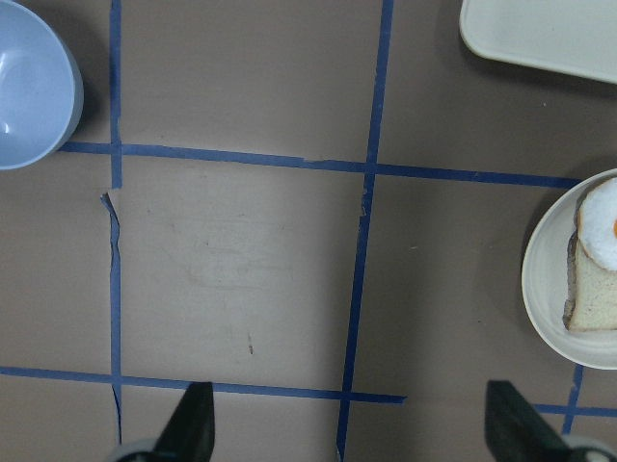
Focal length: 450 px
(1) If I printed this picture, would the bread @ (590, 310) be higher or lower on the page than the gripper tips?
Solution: higher
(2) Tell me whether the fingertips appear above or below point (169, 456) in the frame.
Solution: above
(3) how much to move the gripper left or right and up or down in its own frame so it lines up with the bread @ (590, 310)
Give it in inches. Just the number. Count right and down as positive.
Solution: 10.1, 1.9
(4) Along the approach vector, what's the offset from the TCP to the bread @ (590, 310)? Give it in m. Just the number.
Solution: 0.272
